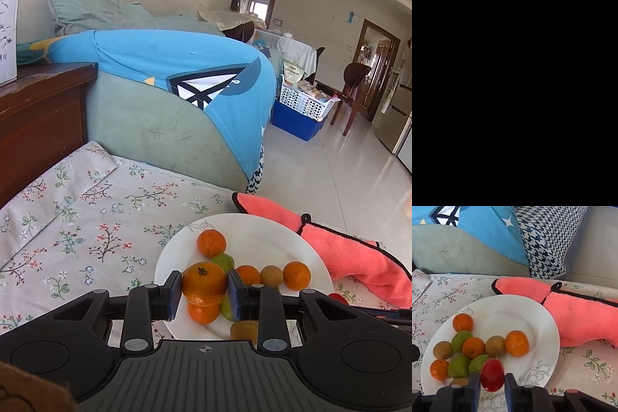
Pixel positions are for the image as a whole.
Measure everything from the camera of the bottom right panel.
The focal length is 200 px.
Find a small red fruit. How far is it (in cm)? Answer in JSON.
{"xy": [492, 375], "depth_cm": 13.4}
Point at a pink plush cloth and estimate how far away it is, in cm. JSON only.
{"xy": [615, 324], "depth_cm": 19.5}
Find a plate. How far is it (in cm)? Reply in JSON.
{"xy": [521, 314], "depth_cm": 29.3}
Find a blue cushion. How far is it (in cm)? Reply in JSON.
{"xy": [451, 209], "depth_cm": 32.3}
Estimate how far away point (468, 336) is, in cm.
28.4
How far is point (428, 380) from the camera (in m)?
0.276
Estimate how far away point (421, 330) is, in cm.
37.5
